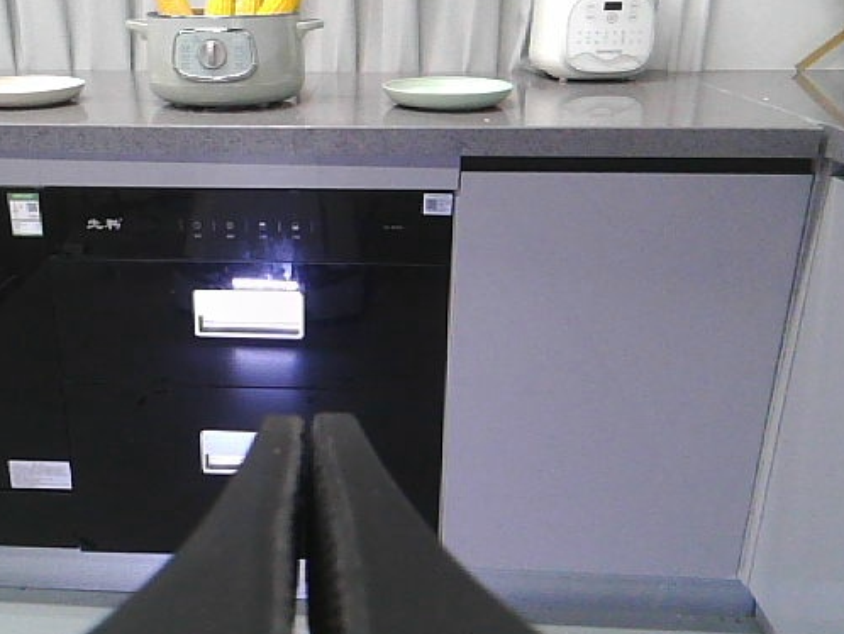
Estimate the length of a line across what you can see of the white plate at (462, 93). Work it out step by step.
Actual size ≈ 17.6 cm
Edges: (387, 93), (509, 93)
Size in the image = 509 - 387 = 122 px
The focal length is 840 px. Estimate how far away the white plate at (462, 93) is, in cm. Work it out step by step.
Depth = focal length * actual size / size in the image = 840 * 17.6 / 122 = 121.2 cm
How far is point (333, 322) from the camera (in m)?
1.230
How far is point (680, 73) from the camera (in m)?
1.605
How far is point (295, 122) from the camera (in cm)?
115.0
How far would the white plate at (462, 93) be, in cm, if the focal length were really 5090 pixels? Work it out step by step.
Depth = focal length * actual size / size in the image = 5090 * 17.6 / 122 = 734.3 cm
